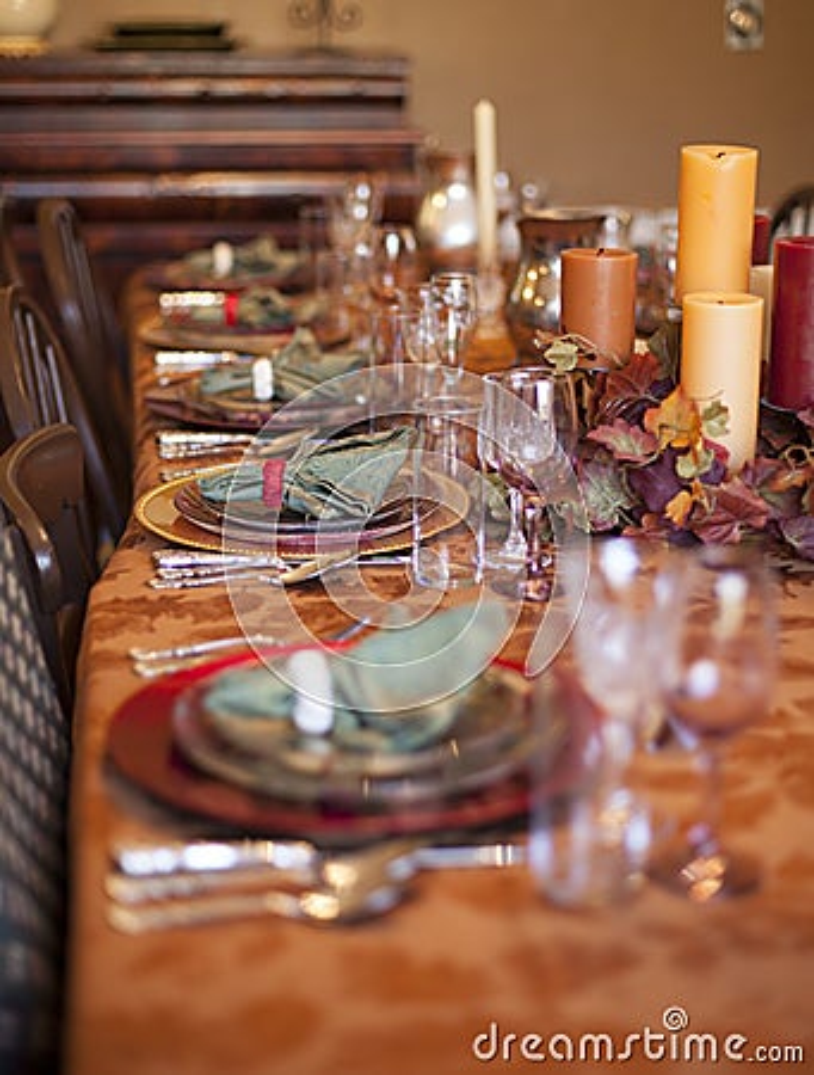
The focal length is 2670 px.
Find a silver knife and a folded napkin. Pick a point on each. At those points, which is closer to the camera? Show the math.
Silver knife: at (299, 858), depth ≈ 150.9 cm
Folded napkin: at (373, 684), depth ≈ 167.3 cm
Comparison: 150.9 < 167.3
Answer: silver knife
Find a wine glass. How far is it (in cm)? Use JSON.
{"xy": [714, 698], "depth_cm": 150.7}
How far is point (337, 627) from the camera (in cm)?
192.9
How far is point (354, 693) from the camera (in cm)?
166.4
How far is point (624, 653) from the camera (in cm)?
149.5
